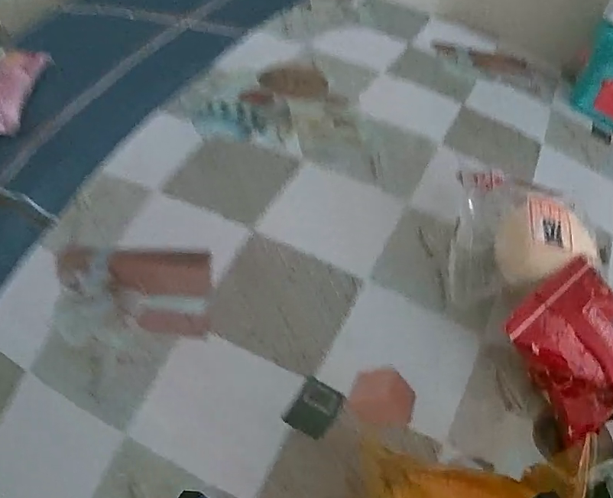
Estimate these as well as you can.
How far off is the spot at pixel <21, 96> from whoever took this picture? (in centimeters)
Close to 31.1 cm.

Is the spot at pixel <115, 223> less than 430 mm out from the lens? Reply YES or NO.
YES.

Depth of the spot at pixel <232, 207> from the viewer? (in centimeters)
That's 26.2 cm.

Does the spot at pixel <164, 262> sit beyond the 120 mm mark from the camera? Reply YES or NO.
YES.

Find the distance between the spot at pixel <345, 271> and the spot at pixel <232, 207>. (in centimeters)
Roughly 7.4 cm in a straight line.

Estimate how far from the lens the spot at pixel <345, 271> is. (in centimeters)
It's about 24.0 cm away.

